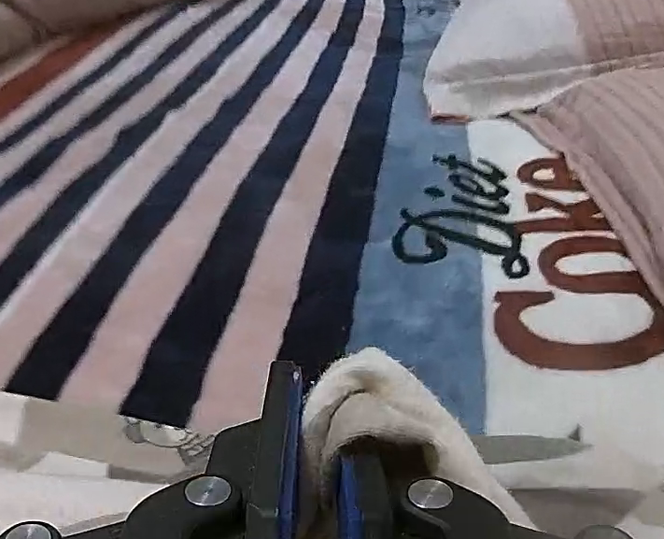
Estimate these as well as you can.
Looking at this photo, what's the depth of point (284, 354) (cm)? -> Around 27.5 cm
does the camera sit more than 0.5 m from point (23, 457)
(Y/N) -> N
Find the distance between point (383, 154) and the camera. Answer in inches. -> Around 17.4 in
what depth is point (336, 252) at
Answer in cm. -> Around 34.0 cm
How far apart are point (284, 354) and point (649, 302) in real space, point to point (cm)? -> Around 20.1 cm
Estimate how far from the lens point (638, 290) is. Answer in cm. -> Around 29.4 cm
